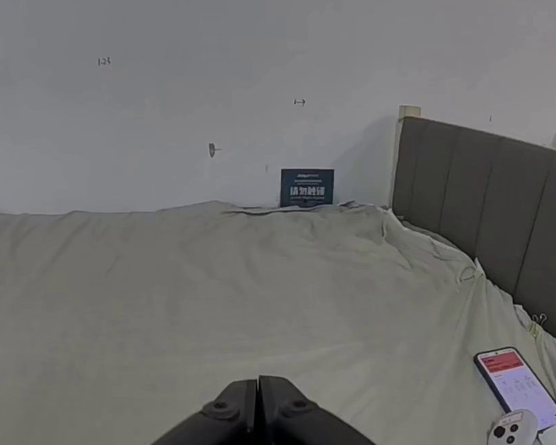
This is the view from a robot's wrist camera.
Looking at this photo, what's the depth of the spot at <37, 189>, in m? Around 1.123 metres.
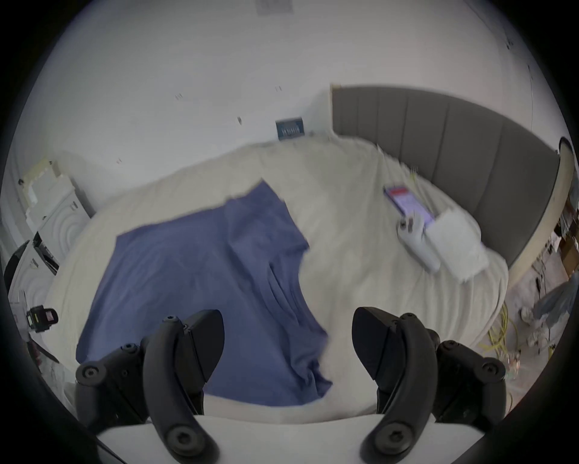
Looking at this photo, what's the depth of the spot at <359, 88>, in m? Around 0.547 metres.
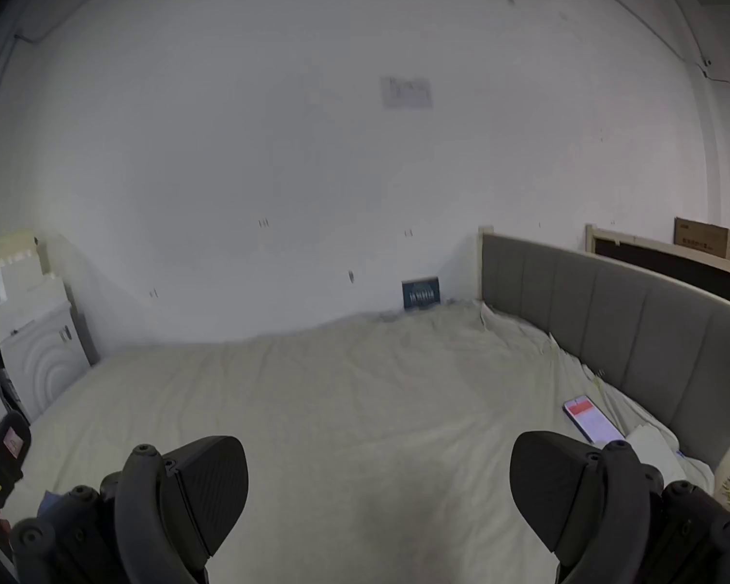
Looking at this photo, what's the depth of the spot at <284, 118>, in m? Around 0.979 metres.
